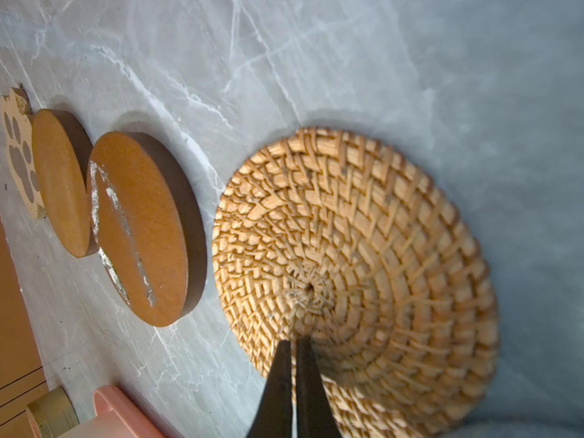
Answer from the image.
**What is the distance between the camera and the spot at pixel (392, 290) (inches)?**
Roughly 2.8 in from the viewpoint.

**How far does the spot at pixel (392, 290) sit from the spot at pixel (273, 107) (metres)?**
It comes to 0.070 m.

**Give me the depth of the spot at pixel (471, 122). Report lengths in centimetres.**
The camera is 5.8 cm from the spot at pixel (471, 122).

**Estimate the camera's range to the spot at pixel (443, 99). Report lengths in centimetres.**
Estimated at 6.1 cm.

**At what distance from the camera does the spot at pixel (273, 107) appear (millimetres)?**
The spot at pixel (273, 107) sits about 89 mm away.

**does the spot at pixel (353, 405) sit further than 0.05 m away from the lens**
Yes

